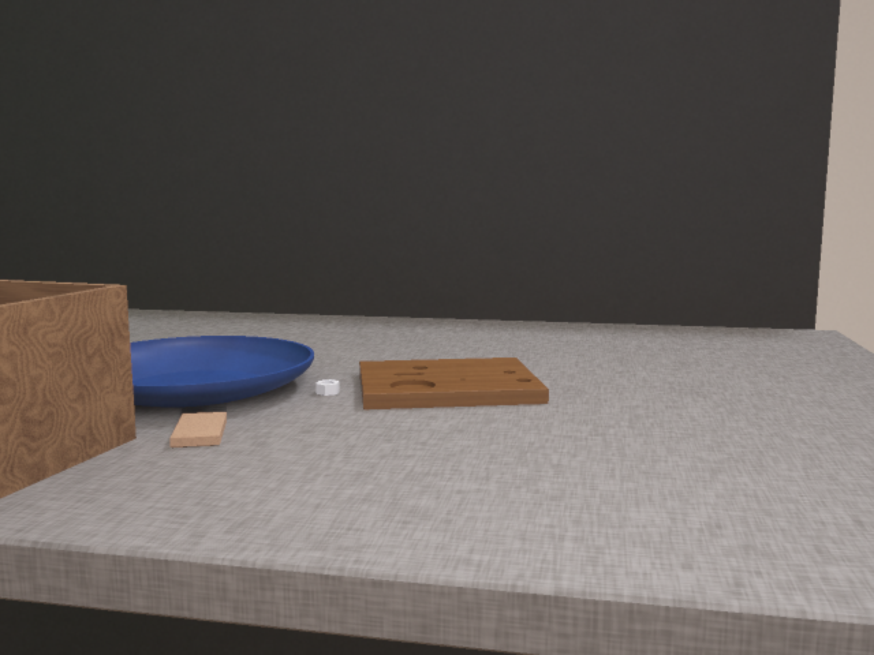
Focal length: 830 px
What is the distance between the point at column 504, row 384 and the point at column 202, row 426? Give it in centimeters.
22.0
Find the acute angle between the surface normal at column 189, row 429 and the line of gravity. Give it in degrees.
1
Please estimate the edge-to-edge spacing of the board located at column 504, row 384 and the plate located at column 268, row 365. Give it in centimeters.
3.8
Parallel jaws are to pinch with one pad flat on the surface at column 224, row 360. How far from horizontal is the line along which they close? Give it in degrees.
66
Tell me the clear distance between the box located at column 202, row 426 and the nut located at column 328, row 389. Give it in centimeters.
8.9
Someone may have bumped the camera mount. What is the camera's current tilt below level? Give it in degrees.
10
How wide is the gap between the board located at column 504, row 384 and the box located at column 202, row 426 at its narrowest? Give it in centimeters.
9.4
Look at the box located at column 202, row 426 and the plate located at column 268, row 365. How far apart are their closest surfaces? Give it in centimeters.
1.3
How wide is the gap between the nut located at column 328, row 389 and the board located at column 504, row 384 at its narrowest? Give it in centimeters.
1.7
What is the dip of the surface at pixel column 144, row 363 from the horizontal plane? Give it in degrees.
27
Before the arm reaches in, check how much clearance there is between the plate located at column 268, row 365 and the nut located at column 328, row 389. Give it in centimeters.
1.3
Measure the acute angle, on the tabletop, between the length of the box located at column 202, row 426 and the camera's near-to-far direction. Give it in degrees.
9
